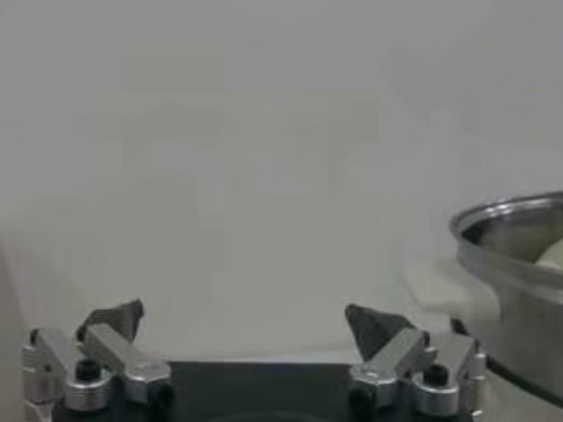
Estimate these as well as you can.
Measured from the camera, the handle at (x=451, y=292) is 30.9 cm away.
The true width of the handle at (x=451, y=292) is 4.4 cm.
